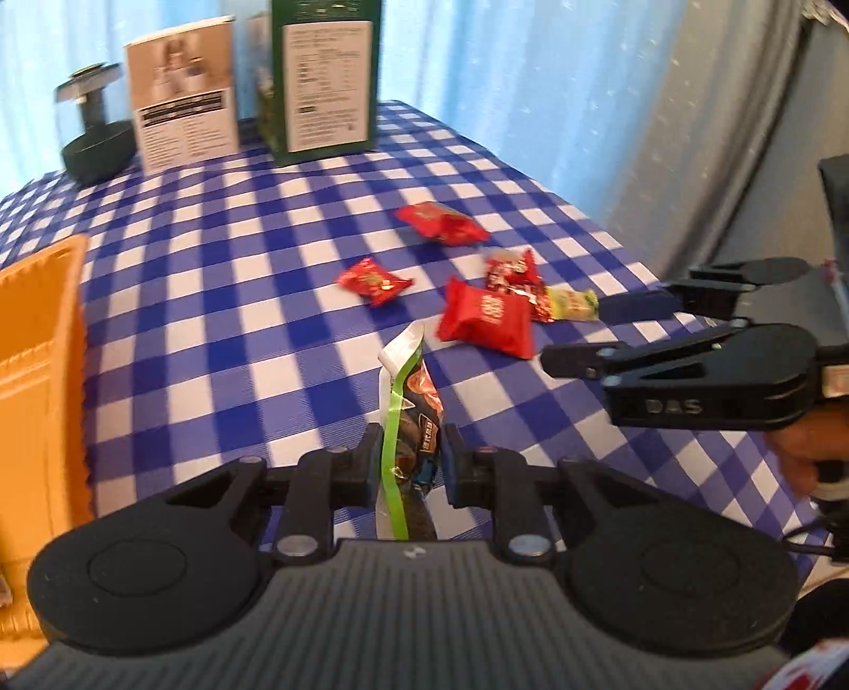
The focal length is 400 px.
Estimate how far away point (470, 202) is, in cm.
38.0
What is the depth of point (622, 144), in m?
0.848
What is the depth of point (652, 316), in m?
0.202
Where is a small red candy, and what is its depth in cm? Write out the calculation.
Pixel: (366, 278)
Edge pixels: (366, 297), (382, 267)
Size in pixels = √((382 − 366)² + (297 − 267)²) = 34 px
Real size ≈ 2.4 cm
Depth = focal length × real size / size in pixels = 400 × 2.4 / 34 = 28.2 cm
